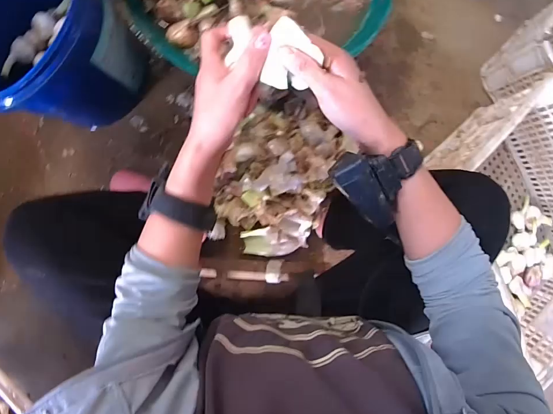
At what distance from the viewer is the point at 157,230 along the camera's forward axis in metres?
0.317

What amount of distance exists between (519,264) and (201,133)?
2.814 feet

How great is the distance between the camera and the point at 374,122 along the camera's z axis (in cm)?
29.5

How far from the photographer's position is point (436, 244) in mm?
318

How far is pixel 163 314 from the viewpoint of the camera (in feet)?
0.991

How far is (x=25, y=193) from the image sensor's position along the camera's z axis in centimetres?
75.3

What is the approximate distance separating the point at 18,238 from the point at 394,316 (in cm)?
47.4

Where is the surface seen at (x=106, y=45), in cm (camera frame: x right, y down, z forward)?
(-28.3, -27.6, 51.0)

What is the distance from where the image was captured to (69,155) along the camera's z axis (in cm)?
74.7

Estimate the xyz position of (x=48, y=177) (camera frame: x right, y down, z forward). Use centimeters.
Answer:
(-56.2, -6.5, 75.0)

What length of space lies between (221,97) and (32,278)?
0.316 m

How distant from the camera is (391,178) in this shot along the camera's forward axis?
29.5 cm

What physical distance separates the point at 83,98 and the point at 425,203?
641mm

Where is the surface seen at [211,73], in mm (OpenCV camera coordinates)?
(-57, -122, 306)

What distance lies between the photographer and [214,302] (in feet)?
1.881

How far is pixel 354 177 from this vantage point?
28.8 centimetres

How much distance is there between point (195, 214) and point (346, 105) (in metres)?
0.169
